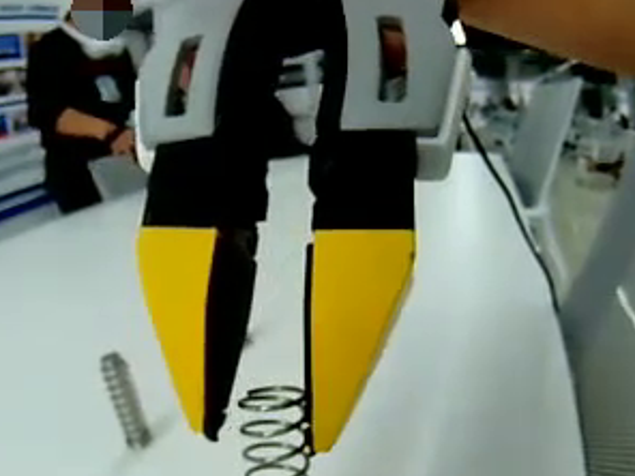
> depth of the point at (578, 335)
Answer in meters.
0.308m
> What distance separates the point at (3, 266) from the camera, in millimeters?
717mm
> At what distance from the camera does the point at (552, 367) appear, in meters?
0.271m
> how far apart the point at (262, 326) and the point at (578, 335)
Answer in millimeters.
258mm
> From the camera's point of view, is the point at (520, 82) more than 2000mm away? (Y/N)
Y
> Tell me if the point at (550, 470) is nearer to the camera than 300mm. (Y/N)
Y
